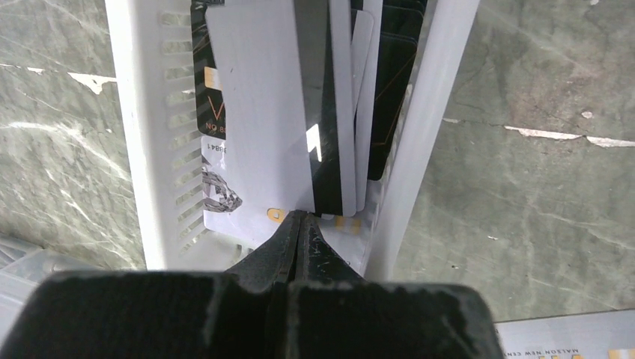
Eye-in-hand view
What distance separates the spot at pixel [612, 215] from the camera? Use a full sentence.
The distance between the lens and the spot at pixel [612, 215] is 12.4 cm.

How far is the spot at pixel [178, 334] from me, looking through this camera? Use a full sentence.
The camera sees the spot at pixel [178, 334] at a depth of 3.0 cm.

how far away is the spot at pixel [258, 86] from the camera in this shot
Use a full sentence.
In camera coordinates, the spot at pixel [258, 86] has a depth of 12.6 cm.

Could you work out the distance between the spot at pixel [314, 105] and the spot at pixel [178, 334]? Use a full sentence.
The 3D distance between the spot at pixel [314, 105] and the spot at pixel [178, 334] comes to 10.4 cm.

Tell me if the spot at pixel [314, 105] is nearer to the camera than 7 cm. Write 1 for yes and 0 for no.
0

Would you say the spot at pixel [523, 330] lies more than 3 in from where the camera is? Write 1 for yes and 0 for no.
1

